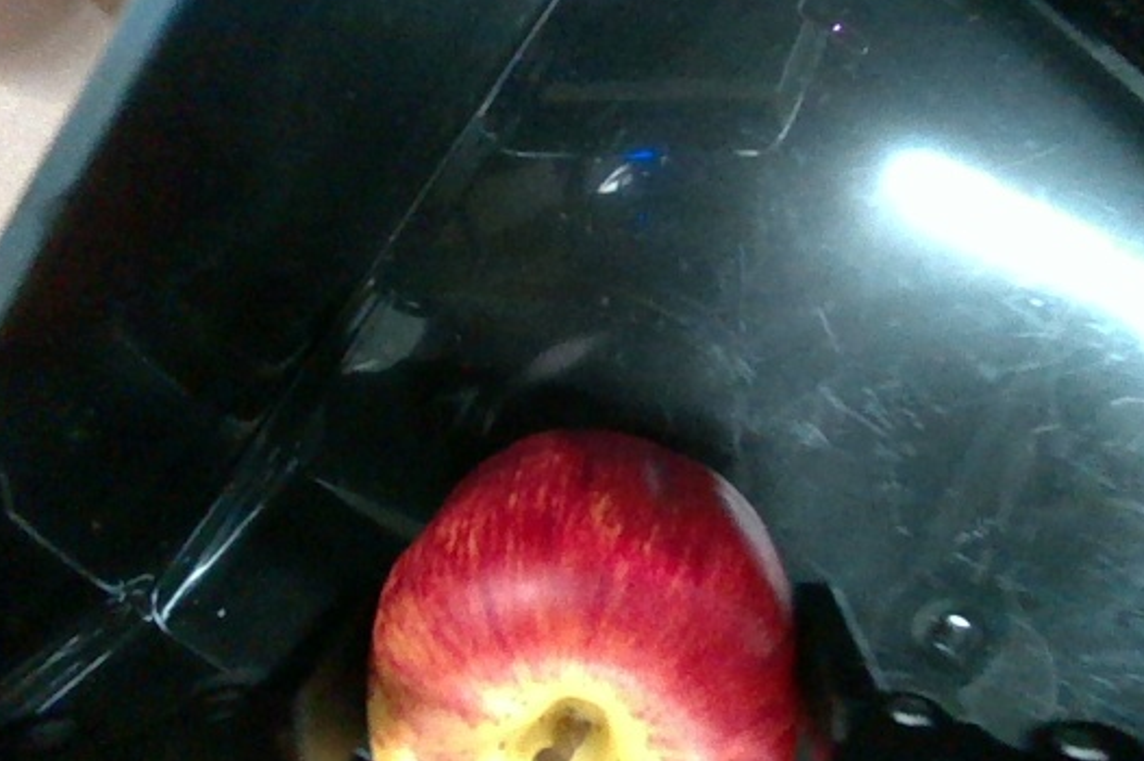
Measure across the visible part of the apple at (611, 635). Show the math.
Physical size ≈ 6.3 cm
Opposite edges: (372, 635), (792, 635)
Size in pixels = 792 − 372 = 420 px
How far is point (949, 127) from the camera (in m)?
0.163
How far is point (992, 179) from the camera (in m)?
0.165
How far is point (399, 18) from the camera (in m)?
0.109
